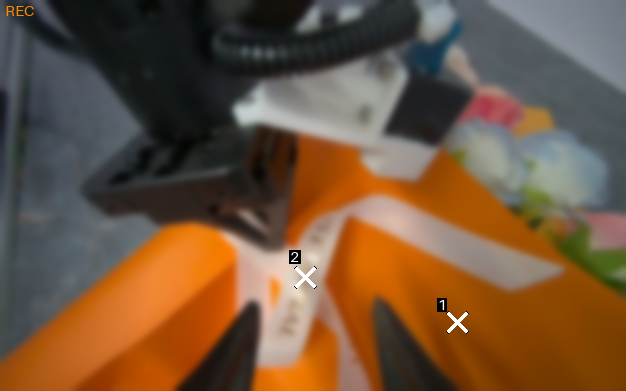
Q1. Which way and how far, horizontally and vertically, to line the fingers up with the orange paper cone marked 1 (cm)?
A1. Right by 9.1 cm, down by 4.7 cm

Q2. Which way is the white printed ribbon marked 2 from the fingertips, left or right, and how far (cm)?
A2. Left by 0.6 cm

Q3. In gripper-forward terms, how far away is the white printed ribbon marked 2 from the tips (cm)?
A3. Roughly 4.2 cm

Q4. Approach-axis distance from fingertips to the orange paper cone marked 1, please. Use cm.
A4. Roughly 2.7 cm

